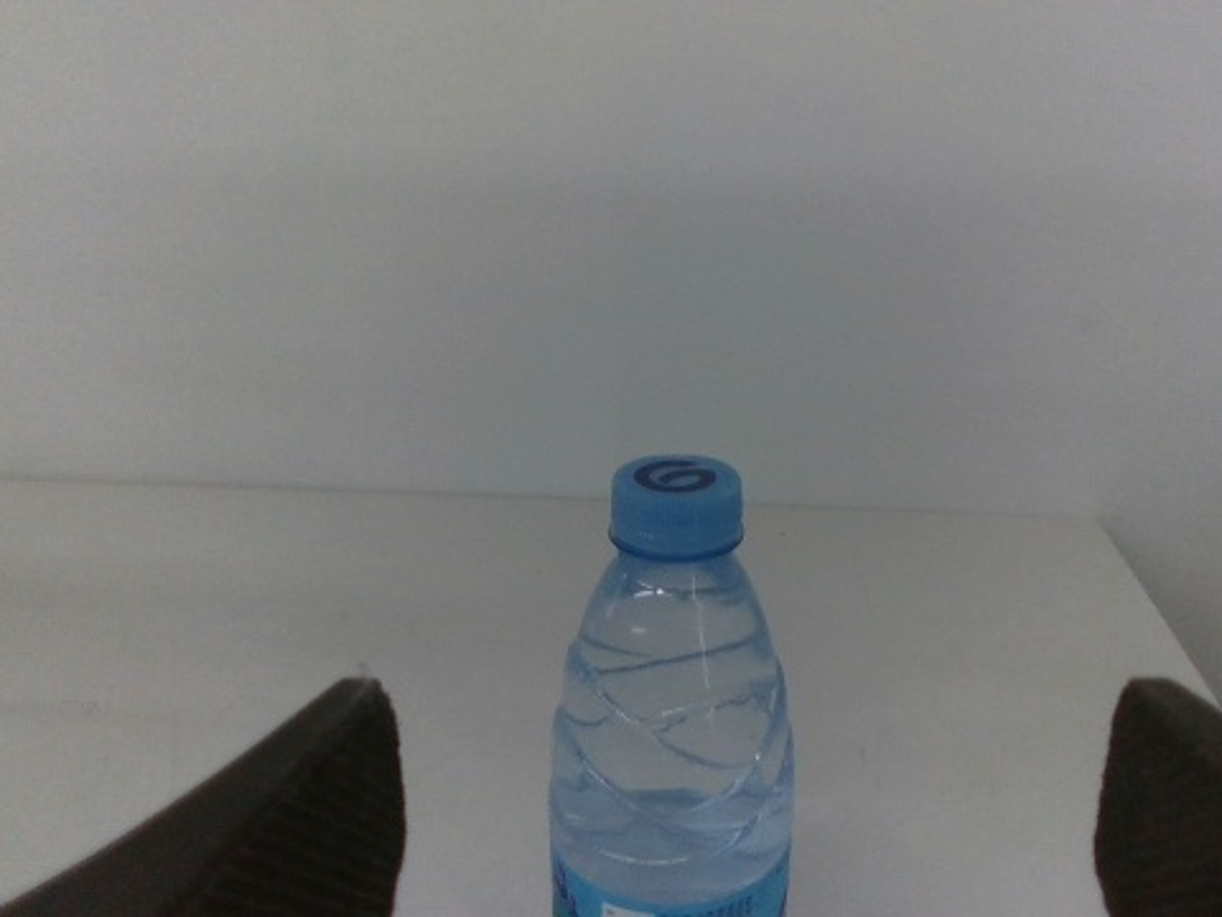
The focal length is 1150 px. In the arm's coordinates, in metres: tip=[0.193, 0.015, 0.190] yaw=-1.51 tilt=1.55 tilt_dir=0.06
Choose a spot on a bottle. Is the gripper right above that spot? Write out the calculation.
Bottle: at (673, 739)
Spot straight below the gripper: below the picture
Offset right in the picture ≈ -0.007 m
Offset up in the picture ≈ 0.126 m
Picture right, in the arm's axes = (cos(yaw), sin(yaw)) = (cos(-1.51), sin(-1.51)) = (0.061, -0.998)
Picture up, in the arm's axes = (-sin(yaw), cos(yaw)) = (0.998, 0.061)
Move = offset right · picture right + offset up · picture up = -0.007 · (0.061, -0.998) + 0.126 · (0.998, 0.061) = (0.125, 0.015) m
Target = tip + move = (0.193, 0.015) + (0.125, 0.015) = (0.318, 0.030) m
Length of the move = √(0.125² + 0.015²) = 0.126 m
Lined up (within 0.02 m)? 0.126 ≥ 0.02, so no
